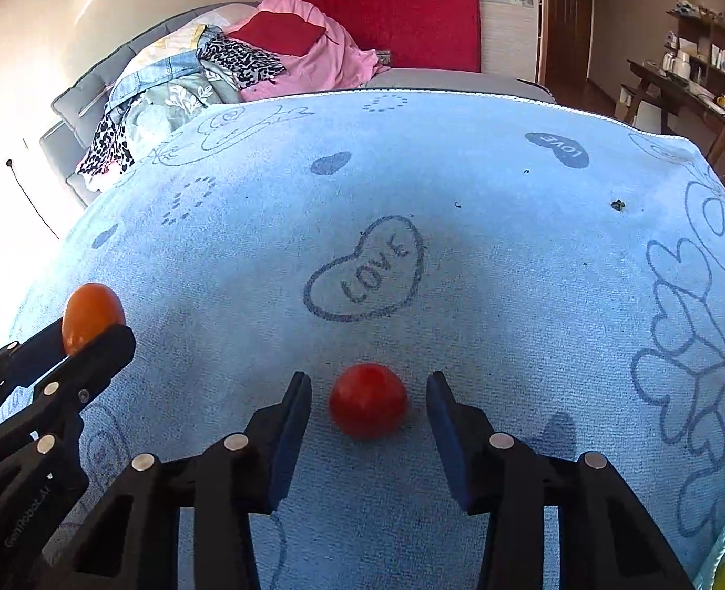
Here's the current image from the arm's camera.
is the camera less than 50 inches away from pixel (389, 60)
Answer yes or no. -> No
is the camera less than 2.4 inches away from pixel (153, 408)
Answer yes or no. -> No
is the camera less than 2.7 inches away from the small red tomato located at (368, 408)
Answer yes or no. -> No
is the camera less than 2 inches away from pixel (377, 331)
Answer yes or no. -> No
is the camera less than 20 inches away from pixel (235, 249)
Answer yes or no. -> Yes
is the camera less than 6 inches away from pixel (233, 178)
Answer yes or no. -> No
